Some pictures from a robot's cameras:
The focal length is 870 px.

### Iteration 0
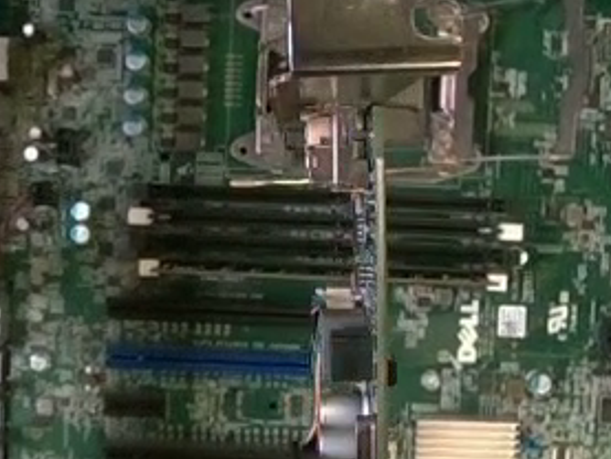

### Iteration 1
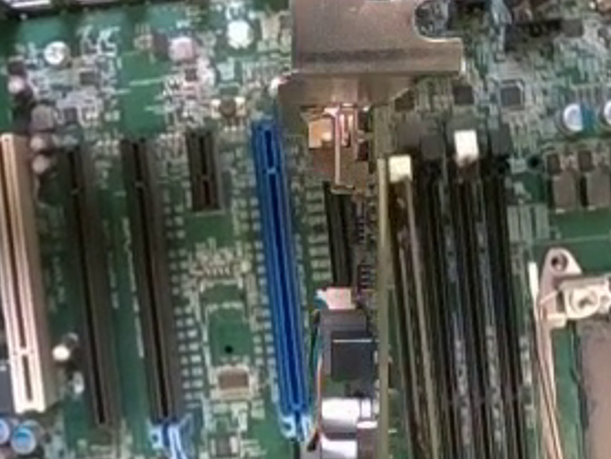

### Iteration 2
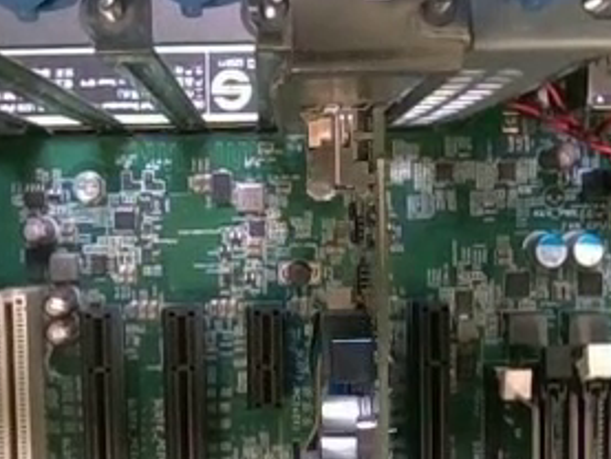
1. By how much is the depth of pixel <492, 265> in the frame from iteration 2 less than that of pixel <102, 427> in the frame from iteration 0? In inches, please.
5.5
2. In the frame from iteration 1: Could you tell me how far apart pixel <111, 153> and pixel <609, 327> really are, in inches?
6.6
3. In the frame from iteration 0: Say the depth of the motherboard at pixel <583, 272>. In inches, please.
14.2
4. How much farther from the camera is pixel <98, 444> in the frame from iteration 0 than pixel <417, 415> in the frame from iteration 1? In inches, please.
3.5
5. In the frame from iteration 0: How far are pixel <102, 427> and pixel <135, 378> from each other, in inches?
1.0
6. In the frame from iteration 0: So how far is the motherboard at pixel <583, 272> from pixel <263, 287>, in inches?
5.2
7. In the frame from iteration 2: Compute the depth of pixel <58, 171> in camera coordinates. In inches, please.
8.5
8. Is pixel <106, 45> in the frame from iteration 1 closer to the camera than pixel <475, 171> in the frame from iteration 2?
no
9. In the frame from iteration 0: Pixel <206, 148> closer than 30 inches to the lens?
yes
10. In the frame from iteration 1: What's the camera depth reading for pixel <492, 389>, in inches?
10.9
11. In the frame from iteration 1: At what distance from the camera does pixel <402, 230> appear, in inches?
10.7
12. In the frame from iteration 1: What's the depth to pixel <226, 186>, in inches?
10.9
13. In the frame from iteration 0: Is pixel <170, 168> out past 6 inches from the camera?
yes
